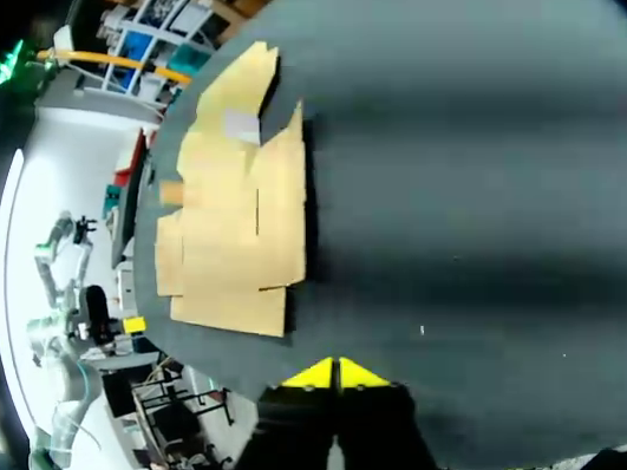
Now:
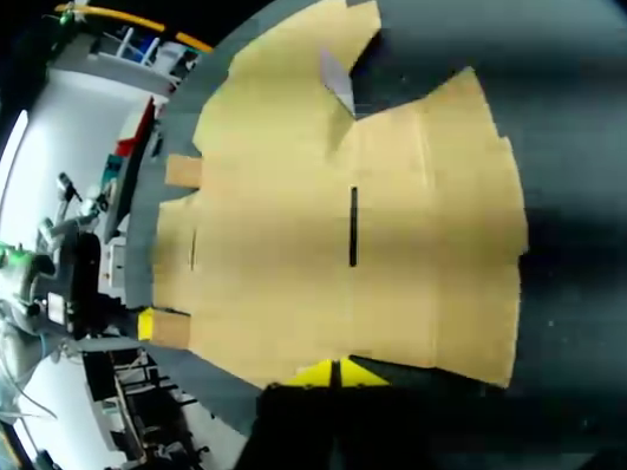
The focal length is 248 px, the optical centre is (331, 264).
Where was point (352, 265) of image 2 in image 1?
[255, 237]
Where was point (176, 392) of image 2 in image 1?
[193, 403]
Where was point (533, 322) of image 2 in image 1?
[345, 250]
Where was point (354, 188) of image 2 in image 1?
[255, 192]
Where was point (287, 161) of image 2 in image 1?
[227, 182]
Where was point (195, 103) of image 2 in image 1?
[175, 141]
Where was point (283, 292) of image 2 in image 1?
[228, 262]
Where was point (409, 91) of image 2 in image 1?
[283, 123]
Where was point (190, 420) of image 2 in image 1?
[210, 431]
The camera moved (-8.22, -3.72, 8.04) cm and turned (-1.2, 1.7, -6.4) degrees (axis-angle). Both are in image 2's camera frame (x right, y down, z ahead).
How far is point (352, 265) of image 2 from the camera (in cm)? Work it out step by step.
Match in image 1: (255, 237)
Lens distortion: small
Without the rotation = (255, 237) rotated by (1.2, -1.7, 6.4) degrees = (250, 223)
Shift in x = 250 − 352 = -102 px
Pixels from centre = 250 − 331 = -81 px
Depth = (focal length × move right − pixels from centre × move ahead) / shift = (248 × (-8.22) − (-81) × 8.04) / (-102) = (-2038.56 − (-651.24)) / (-102) = -1387.32 / (-102) = 13.6 cm
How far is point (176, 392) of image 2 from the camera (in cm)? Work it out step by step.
Match in image 1: (193, 403)
Lens distortion: too large to triangulate
Depth ≈ 200.7 cm
